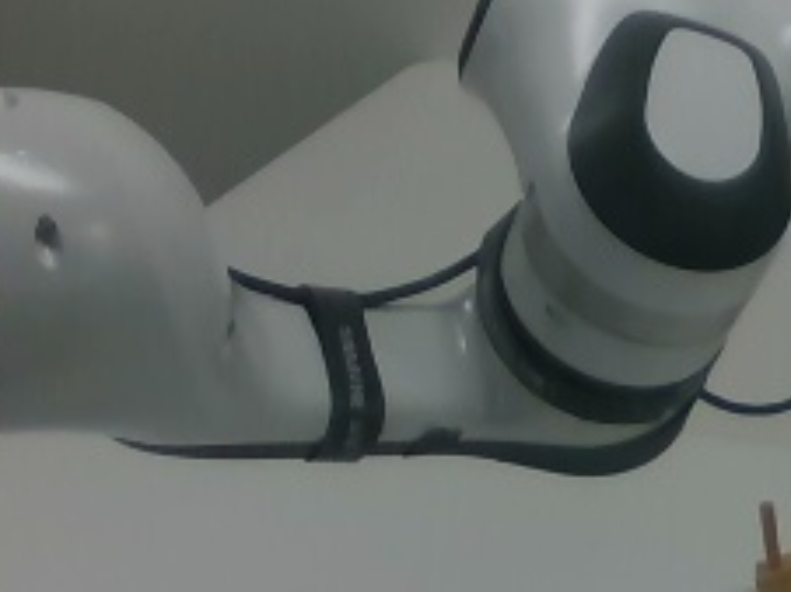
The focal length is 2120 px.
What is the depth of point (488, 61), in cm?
80.6
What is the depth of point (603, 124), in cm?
76.1
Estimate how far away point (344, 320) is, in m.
0.814
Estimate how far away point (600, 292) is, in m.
0.776
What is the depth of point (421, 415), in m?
0.816
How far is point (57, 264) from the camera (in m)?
0.642
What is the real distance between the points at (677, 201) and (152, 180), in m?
0.186
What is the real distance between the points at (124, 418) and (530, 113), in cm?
19.4
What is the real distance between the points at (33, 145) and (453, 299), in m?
0.233
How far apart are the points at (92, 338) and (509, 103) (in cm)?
21.1
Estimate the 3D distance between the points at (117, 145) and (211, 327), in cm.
6.6
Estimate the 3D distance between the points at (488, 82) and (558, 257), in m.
0.082
